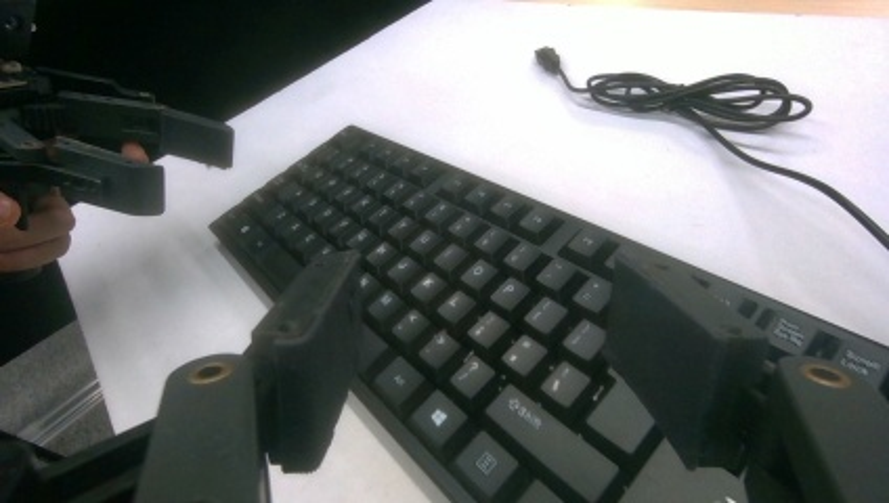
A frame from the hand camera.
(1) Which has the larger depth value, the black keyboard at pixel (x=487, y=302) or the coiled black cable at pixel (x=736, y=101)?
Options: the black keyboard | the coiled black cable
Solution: the coiled black cable
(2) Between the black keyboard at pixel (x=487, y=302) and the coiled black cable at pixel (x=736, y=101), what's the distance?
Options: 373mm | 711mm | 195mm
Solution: 195mm
